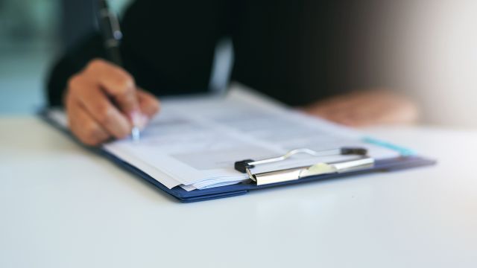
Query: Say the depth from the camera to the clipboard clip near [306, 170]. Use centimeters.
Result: 54.8 cm.
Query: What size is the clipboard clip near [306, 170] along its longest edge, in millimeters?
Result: 92 mm.
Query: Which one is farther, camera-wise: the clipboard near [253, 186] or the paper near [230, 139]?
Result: The paper.
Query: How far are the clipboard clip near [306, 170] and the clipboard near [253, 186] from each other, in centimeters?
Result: 4.0 cm.
